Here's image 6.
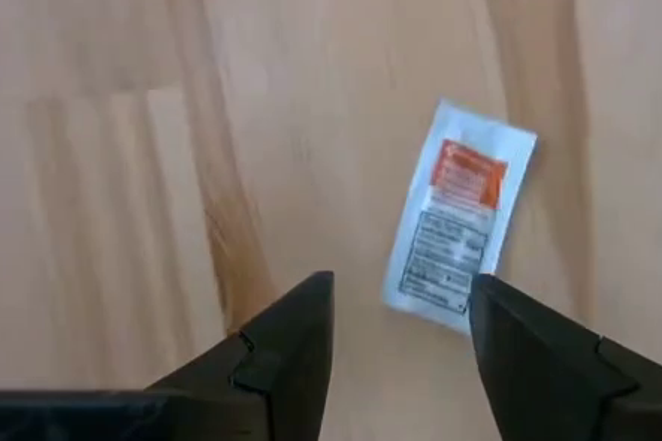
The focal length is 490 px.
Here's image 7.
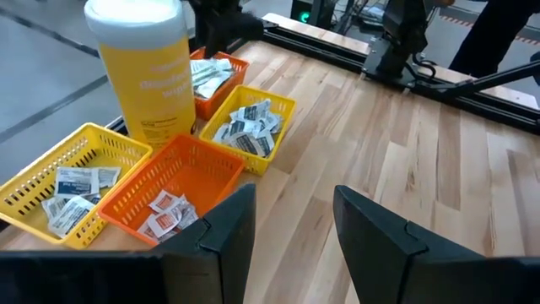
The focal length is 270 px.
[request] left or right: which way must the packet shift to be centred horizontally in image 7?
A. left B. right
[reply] B
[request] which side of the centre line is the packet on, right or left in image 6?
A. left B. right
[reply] B
